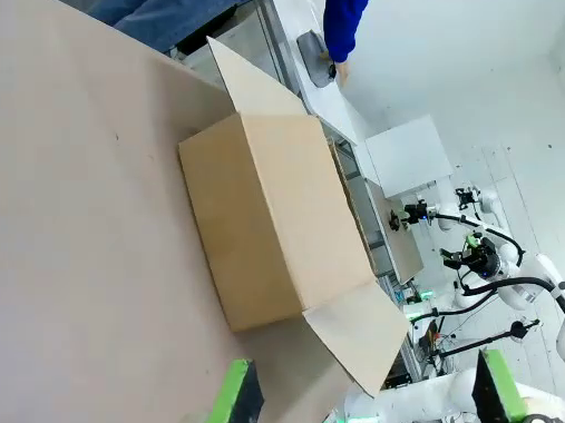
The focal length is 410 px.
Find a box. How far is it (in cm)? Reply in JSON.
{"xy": [284, 249], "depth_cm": 44.4}
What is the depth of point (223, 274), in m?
0.470
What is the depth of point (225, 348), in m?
0.452
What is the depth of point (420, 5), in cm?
205.0
